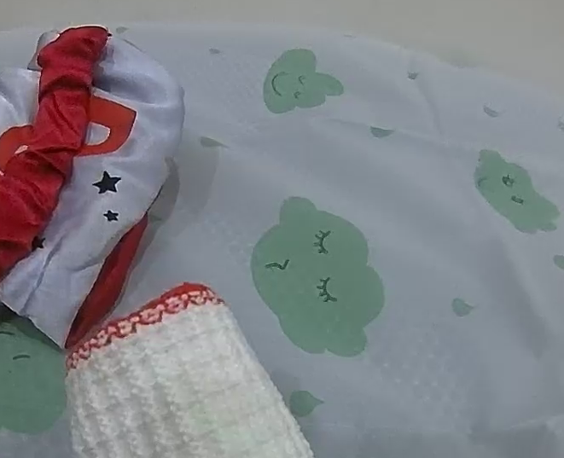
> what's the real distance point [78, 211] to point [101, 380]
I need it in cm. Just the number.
7.3
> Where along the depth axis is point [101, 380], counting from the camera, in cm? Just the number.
8.9
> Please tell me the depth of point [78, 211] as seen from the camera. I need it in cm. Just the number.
14.8
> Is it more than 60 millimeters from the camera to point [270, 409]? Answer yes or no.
Yes
